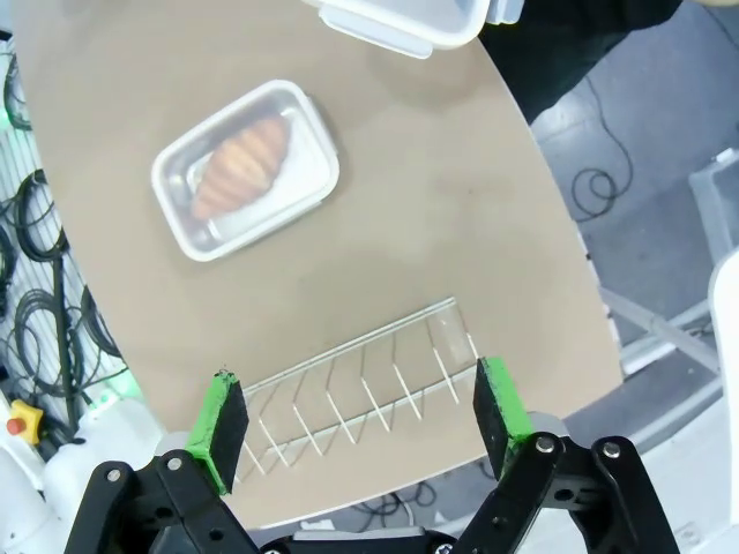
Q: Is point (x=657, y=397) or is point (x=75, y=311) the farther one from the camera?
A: Point (x=657, y=397)
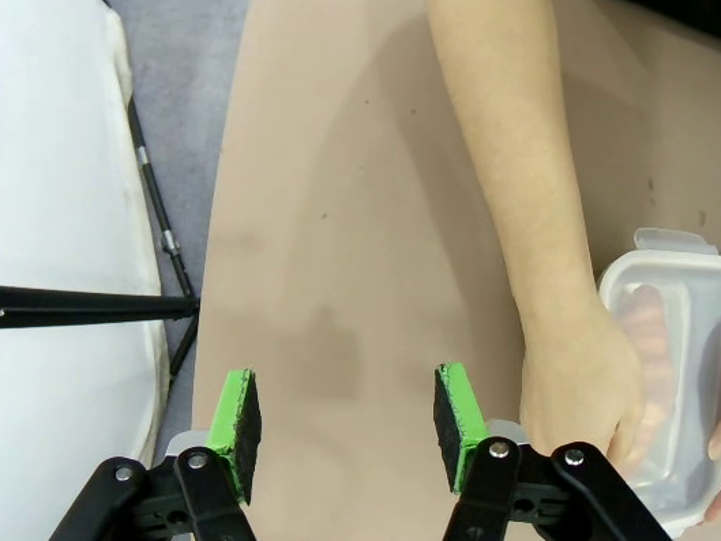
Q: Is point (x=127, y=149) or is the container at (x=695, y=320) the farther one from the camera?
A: Point (x=127, y=149)
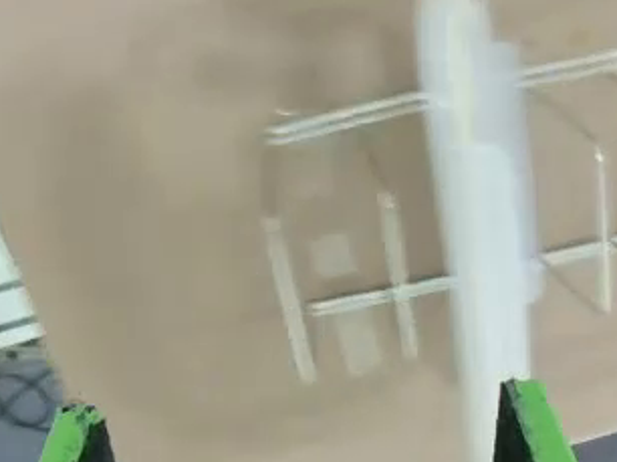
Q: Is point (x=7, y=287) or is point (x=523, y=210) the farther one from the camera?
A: Point (x=7, y=287)
